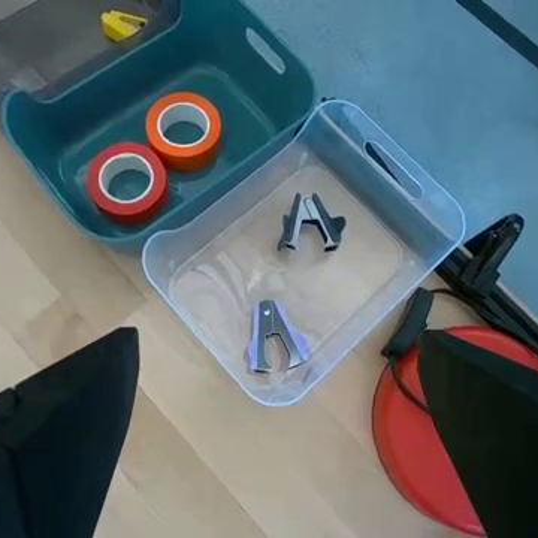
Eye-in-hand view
Should a gripper that must stay clear of the orange tape roll at (178,106) avoid moving left from the purple staple remover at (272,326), as seen by the camera?
(A) yes (B) no
A
Imagine wiping the image blank with a sideways stroke beginning at the left border. Does the orange tape roll at (178,106) vanish ahead of the centre point?
(A) yes (B) no
A
With image rows numbered from the top starting at zero, is the row number of the red tape roll at (129,156) smaller than that of the purple staple remover?
(A) no (B) yes
B
Sweeping a vertical line from the image's left edge toward its right, would it reach the red tape roll at (129,156) before the purple staple remover?
(A) yes (B) no
A
